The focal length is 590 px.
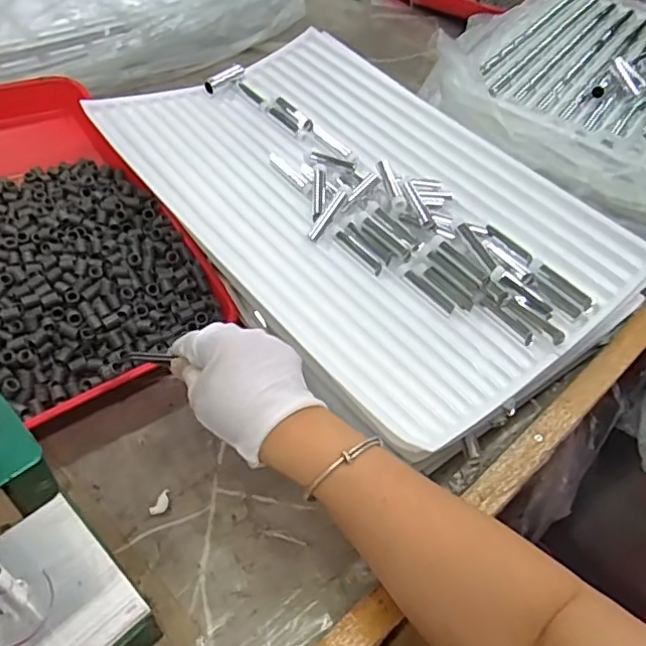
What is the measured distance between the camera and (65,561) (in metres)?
0.39

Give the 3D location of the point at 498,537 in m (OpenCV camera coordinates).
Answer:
(0.104, 0.128, 0.350)

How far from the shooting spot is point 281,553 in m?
0.46

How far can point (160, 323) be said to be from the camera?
544mm

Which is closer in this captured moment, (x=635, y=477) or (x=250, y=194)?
(x=250, y=194)

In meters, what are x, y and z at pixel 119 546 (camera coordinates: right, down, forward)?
(-0.154, 0.170, 0.447)

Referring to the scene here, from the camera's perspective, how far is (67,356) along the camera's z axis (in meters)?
0.52

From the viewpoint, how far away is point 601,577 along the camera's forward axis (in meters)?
1.00

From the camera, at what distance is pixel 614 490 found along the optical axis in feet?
2.98

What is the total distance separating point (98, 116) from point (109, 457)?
0.34 metres

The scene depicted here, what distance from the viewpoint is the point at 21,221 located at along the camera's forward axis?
586 millimetres

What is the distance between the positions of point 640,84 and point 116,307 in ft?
2.23

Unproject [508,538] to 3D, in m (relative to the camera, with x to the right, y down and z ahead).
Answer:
(0.111, 0.129, 0.353)

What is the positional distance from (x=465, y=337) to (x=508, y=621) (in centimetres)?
22.8

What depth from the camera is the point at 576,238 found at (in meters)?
0.55

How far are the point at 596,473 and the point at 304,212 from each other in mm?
658

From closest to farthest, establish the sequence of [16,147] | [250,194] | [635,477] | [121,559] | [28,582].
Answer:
1. [28,582]
2. [121,559]
3. [250,194]
4. [16,147]
5. [635,477]

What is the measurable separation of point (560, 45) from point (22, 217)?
2.382 feet

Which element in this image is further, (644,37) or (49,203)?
(644,37)

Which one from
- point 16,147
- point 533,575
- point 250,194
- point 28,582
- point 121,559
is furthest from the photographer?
point 16,147

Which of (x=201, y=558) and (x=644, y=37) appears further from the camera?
(x=644, y=37)

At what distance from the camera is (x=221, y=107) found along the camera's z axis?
671 millimetres

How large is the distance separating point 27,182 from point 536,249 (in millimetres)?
525
